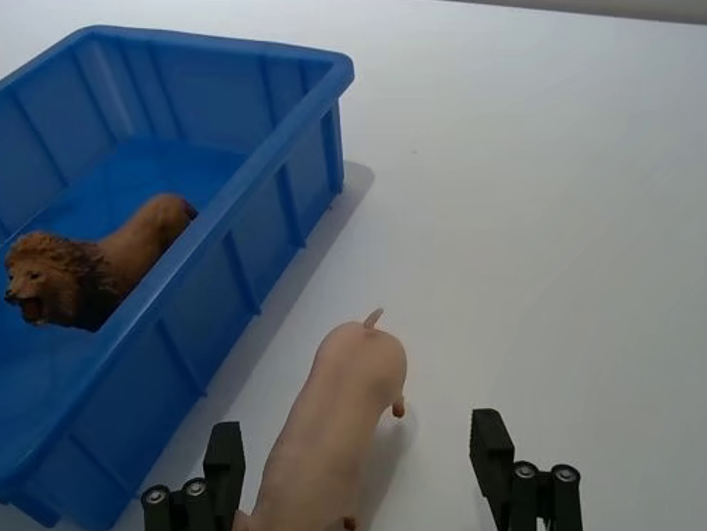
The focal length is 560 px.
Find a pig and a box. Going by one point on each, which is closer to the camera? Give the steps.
Pig: pixel (326, 438), depth ≈ 17.5 cm
Box: pixel (316, 65), depth ≈ 28.0 cm
Comparison: 17.5 < 28.0
Closer to the camera: pig
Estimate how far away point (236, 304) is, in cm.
24.7
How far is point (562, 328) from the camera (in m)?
0.246
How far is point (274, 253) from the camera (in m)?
0.267
